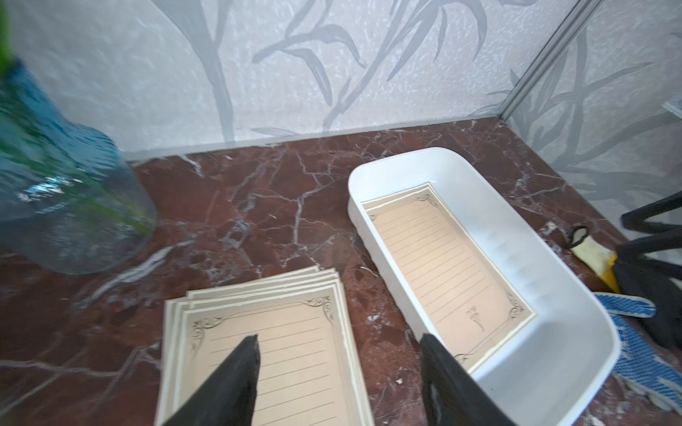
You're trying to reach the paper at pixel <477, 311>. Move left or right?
I'd say right.

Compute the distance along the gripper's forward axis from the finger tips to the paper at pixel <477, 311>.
188 mm from the fingertips.

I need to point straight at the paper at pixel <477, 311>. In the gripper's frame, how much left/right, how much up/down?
Go 202 mm to the right and 192 mm down.

